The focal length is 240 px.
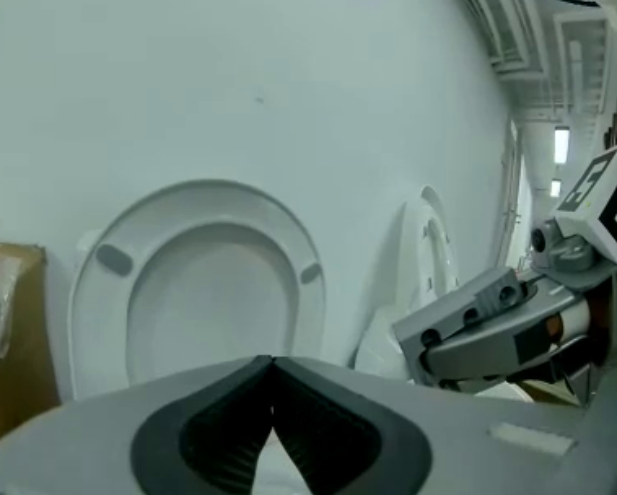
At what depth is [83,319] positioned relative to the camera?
18.4 cm

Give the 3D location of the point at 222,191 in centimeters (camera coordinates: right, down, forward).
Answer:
(-10.3, -6.8, 27.8)

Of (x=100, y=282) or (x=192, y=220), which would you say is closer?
(x=100, y=282)

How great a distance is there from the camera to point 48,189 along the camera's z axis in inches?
10.96

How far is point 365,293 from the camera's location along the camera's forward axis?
2.968 ft

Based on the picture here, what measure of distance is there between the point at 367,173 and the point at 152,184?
630 mm

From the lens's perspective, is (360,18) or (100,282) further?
(360,18)

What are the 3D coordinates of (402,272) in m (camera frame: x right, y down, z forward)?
(0.313, 0.084, 0.806)

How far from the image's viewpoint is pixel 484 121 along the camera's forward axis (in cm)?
155.9

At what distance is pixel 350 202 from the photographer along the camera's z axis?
0.76 meters

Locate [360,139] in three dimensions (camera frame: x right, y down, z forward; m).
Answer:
(0.169, -0.336, 0.733)

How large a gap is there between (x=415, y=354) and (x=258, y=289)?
23.3 centimetres

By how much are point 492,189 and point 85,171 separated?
257.4cm

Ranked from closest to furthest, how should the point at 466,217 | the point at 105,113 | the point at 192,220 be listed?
1. the point at 192,220
2. the point at 105,113
3. the point at 466,217

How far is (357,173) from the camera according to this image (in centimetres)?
75.0

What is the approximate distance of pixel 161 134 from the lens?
0.39 m

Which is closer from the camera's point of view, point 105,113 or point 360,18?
point 105,113

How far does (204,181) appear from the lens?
0.26 m

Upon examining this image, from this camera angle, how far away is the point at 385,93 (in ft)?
2.54

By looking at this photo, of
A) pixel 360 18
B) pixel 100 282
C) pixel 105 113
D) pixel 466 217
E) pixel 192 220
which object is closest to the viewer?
pixel 100 282

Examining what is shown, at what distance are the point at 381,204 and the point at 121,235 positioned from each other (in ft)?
2.64

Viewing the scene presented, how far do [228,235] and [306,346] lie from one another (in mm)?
219

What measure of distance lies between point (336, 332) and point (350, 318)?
0.08 m
